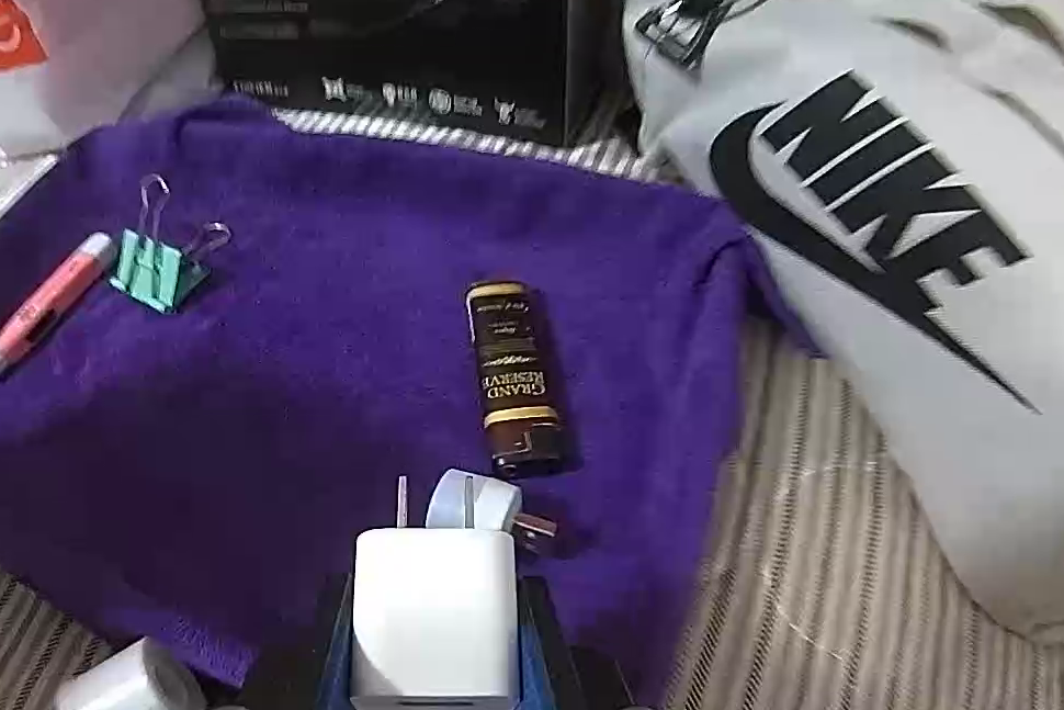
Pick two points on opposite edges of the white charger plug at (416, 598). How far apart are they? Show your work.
True span ≈ 2.6 cm
Edges: (353, 597), (516, 601)
Span in pixels = √((516 − 353)² + (601 − 597)²) = 163 px
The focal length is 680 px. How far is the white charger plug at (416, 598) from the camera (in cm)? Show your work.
Distance from the camera = focal length × true span / span in pixels = 680 × 2.6 / 163 = 10.8 cm
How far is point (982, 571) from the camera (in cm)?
16.0
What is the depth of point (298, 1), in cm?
29.4
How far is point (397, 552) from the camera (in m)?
0.110
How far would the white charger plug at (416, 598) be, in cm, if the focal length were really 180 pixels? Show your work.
Distance from the camera = focal length × true span / span in pixels = 180 × 2.6 / 163 = 2.9 cm
